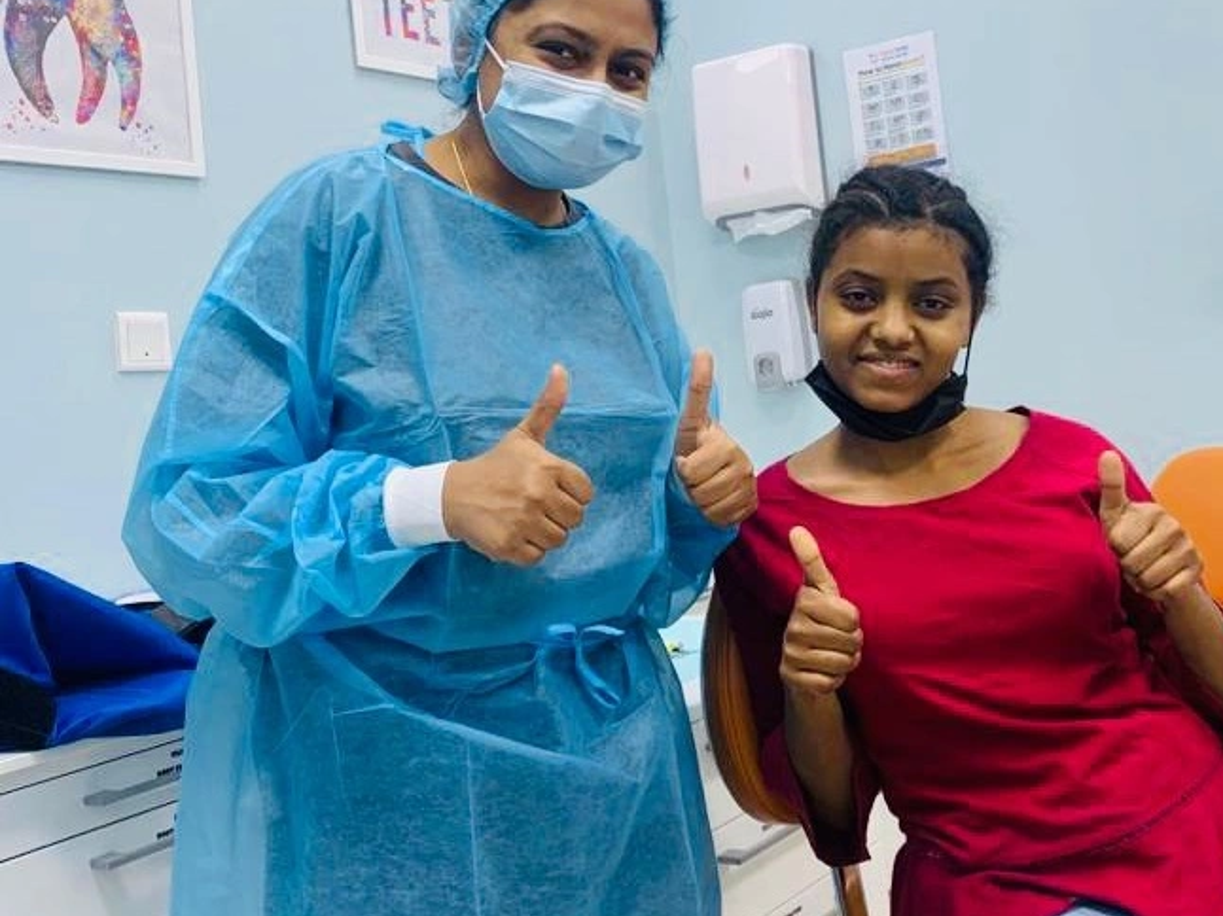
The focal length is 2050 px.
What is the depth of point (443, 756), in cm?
189.7
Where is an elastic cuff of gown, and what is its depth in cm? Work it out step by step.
Pixel: (415, 506)
Edges: (413, 546), (419, 466)
Size in the image = √((419 − 413)² + (546 − 466)²) = 80 px
Actual size ≈ 7.1 cm
Depth = focal length × actual size / size in the image = 2050 × 7.1 / 80 = 181.9 cm
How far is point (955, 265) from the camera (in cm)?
215.2
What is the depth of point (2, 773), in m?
2.194
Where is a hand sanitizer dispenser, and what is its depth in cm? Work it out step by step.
Pixel: (777, 334)
Edges: (773, 281), (780, 388)
Size in the image = √((780 − 773)² + (388 − 281)²) = 107 px
Actual size ≈ 18.9 cm
Depth = focal length × actual size / size in the image = 2050 × 18.9 / 107 = 362.1 cm
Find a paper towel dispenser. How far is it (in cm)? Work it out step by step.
Pixel: (758, 139)
Edges: (756, 50), (762, 231)
Size in the image = √((762 − 756)² + (231 − 50)²) = 181 px
Actual size ≈ 31.3 cm
Depth = focal length × actual size / size in the image = 2050 × 31.3 / 181 = 354.5 cm
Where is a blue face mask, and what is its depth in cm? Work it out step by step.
Pixel: (559, 127)
Edges: (476, 105), (640, 144)
Size in the image = √((640 − 476)² + (144 − 105)²) = 169 px
Actual size ≈ 16.5 cm
Depth = focal length × actual size / size in the image = 2050 × 16.5 / 169 = 200.1 cm
